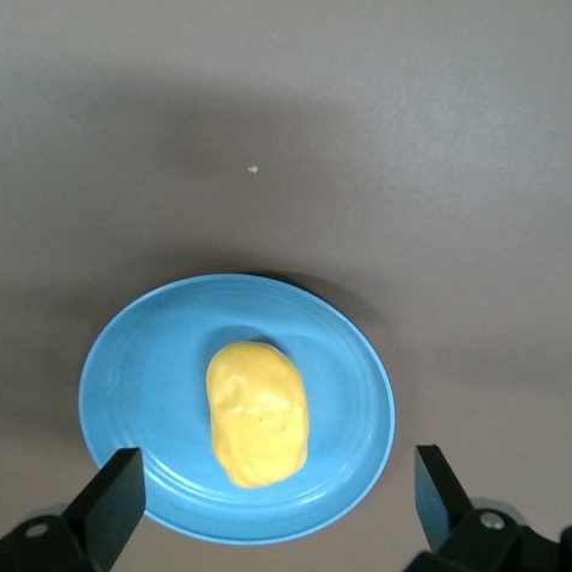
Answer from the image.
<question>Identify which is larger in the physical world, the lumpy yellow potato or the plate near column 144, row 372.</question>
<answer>The plate.</answer>
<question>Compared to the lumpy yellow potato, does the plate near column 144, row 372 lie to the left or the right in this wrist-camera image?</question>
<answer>Left.</answer>
